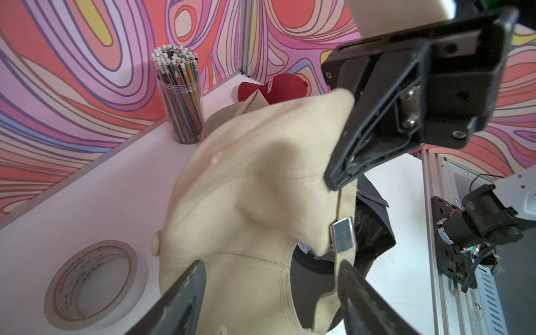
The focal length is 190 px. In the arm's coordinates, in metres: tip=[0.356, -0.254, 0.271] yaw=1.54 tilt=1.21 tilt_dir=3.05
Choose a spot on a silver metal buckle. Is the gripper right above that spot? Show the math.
Silver metal buckle: pixel (343, 237)
Where the gripper would land: (240, 319)
Offset right in the image ≈ 0.058 m
Offset up in the image ≈ 0.028 m
Image right, in the arm's axes = (cos(yaw), sin(yaw)) = (cos(1.54), sin(1.54)) = (0.031, 1.000)
Image up, in the arm's axes = (-sin(yaw), cos(yaw)) = (-1.000, 0.031)
Move = offset right × image right + offset up × image up = 0.058 × (0.031, 1.000) + 0.028 × (-1.000, 0.031) = (-0.026, 0.059) m
New position = tip + move = (0.356, -0.254) + (-0.026, 0.059) = (0.330, -0.195) m
Length of the move = √((-0.026)² + 0.059²) = 0.064 m
Lined up (within 0.02 m)? 0.064 ≥ 0.02, so no
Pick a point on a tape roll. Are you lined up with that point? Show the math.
Tape roll: pixel (95, 284)
Where the gripper would land: (240, 319)
Offset right in the image ≈ -0.219 m
Offset up in the image ≈ 0.036 m
Image right, in the arm's axes = (cos(yaw), sin(yaw)) = (cos(1.54), sin(1.54)) = (0.031, 1.000)
Image up, in the arm's axes = (-sin(yaw), cos(yaw)) = (-1.000, 0.031)
Move = offset right × image right + offset up × image up = -0.219 × (0.031, 1.000) + 0.036 × (-1.000, 0.031) = (-0.043, -0.218) m
New position = tip + move = (0.356, -0.254) + (-0.043, -0.218) = (0.313, -0.472) m
Length of the move = √((-0.043)² + (-0.218)²) = 0.222 m
Lined up (within 0.02 m)? 0.222 ≥ 0.02, so no
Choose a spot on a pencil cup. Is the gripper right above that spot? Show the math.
Pencil cup: pixel (182, 95)
Where the gripper would land: (240, 319)
Offset right in the image ≈ -0.158 m
Offset up in the image ≈ 0.326 m
Image right, in the arm's axes = (cos(yaw), sin(yaw)) = (cos(1.54), sin(1.54)) = (0.031, 1.000)
Image up, in the arm's axes = (-sin(yaw), cos(yaw)) = (-1.000, 0.031)
Move = offset right × image right + offset up × image up = -0.158 × (0.031, 1.000) + 0.326 × (-1.000, 0.031) = (-0.331, -0.148) m
New position = tip + move = (0.356, -0.254) + (-0.331, -0.148) = (0.025, -0.402) m
Length of the move = √((-0.331)² + (-0.148)²) = 0.363 m
Lined up (within 0.02 m)? 0.363 ≥ 0.02, so no
